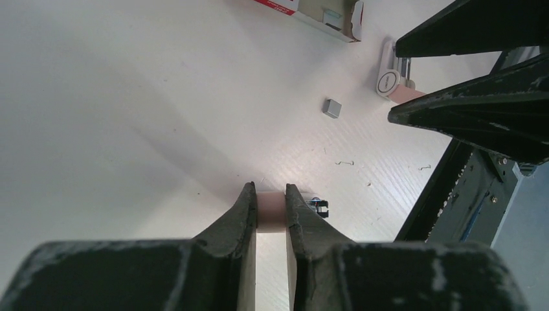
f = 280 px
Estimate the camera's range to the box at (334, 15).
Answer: 244 mm.
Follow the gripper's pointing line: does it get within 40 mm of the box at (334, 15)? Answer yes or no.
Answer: No.
